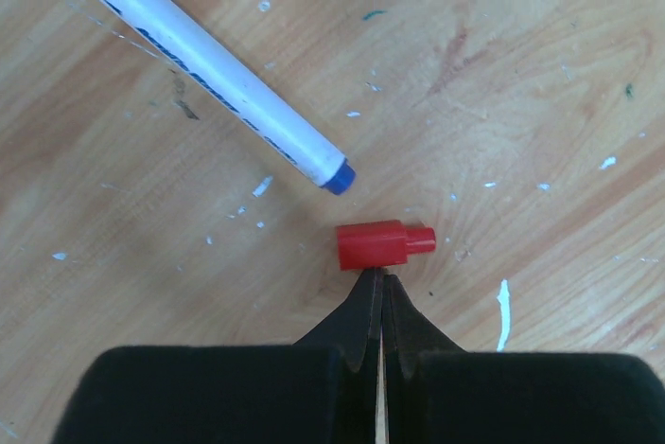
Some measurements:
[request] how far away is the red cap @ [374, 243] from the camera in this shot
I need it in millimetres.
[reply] 140 mm.
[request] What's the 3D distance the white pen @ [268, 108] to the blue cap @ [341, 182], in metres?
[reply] 0.03 m.
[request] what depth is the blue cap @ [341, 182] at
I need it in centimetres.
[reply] 13 cm.
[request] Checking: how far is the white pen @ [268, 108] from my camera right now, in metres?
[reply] 0.12 m.
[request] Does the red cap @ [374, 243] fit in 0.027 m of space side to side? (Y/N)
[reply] Y.
